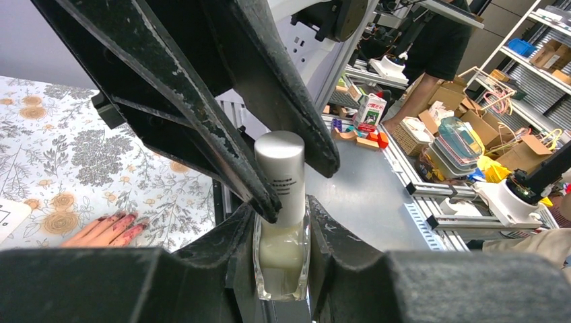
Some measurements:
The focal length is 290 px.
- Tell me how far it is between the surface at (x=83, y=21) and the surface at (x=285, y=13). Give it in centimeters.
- 25.7 cm
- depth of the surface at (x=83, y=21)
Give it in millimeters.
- 75 mm
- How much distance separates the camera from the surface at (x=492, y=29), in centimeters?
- 373.2 cm
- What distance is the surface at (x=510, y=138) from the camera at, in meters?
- 2.995 m
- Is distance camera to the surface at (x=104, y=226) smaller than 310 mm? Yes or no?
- no
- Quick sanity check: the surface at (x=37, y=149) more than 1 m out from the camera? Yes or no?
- no
